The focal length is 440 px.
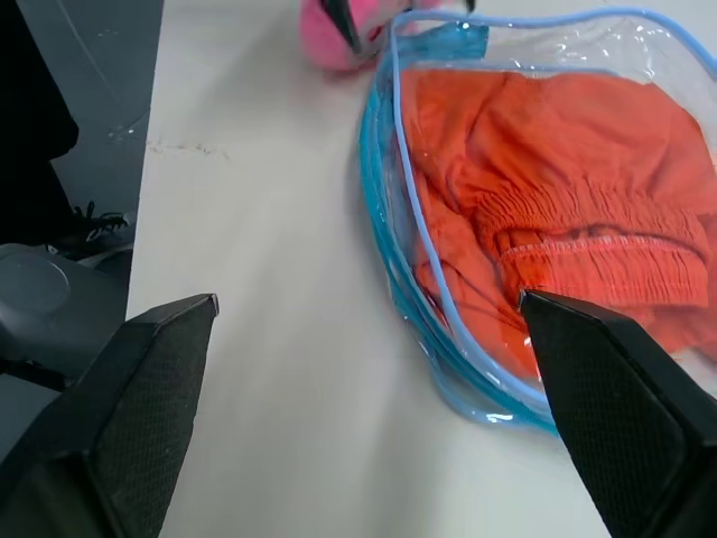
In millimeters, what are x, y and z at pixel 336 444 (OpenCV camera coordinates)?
(-6, 72, 179)

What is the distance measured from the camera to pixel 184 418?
0.267ft

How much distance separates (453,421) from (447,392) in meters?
0.01

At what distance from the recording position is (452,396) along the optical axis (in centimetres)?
19.0

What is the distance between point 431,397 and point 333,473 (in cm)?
5.2

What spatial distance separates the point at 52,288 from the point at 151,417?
0.38 meters

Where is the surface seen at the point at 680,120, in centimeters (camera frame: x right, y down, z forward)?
(20.0, -9.0, 26.3)

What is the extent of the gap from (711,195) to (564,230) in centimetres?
10.0

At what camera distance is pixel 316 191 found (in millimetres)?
259

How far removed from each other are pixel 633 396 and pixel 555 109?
23.5 centimetres

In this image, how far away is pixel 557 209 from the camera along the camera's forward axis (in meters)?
0.21

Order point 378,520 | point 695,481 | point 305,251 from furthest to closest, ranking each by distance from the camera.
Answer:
point 305,251 → point 378,520 → point 695,481

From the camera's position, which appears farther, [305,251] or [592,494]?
[305,251]

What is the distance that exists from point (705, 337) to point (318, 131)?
23.3 centimetres

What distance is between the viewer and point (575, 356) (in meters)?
0.08

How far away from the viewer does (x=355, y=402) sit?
0.620 ft

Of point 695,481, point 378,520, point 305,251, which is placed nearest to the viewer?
point 695,481

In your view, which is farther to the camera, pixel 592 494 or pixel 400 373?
pixel 400 373

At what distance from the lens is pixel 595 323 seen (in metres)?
0.07

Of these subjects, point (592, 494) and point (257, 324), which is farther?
point (257, 324)

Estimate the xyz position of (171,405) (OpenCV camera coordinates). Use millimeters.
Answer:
(-31, 23, 75)

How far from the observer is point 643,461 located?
62mm

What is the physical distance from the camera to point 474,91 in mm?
254
